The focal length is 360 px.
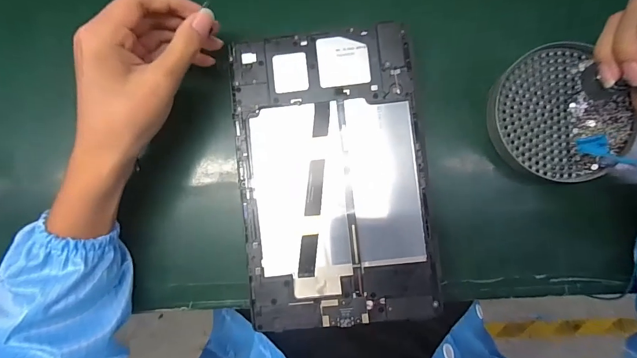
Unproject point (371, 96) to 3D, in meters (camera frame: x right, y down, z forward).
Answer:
(0.044, -0.068, 0.296)

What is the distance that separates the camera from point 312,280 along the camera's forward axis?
0.954 feet

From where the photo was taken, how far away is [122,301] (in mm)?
299

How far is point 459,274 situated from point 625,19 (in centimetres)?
21.3

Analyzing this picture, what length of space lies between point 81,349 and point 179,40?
23.9 centimetres

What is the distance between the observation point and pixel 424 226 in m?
0.287

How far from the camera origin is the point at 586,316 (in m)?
0.992

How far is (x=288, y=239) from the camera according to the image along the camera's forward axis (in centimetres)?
29.4

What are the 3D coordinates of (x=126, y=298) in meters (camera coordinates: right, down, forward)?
(-0.162, 0.101, 0.303)

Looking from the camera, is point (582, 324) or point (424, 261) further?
point (582, 324)

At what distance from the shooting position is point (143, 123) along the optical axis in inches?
9.99

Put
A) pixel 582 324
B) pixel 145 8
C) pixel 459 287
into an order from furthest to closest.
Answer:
pixel 582 324 → pixel 459 287 → pixel 145 8

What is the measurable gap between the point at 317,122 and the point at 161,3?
14.0cm

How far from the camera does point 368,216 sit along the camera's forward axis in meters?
0.292

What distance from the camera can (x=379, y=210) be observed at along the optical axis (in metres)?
0.292

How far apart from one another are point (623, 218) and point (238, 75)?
0.357 m

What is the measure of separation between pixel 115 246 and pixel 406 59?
0.928ft

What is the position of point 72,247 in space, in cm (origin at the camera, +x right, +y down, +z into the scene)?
(-17.9, 5.0, 26.1)

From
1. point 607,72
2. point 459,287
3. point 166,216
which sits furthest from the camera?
point 166,216

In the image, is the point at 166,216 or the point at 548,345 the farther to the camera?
the point at 548,345

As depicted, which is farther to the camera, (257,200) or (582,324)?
(582,324)

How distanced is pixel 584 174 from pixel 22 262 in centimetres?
43.7

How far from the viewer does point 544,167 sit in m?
0.301
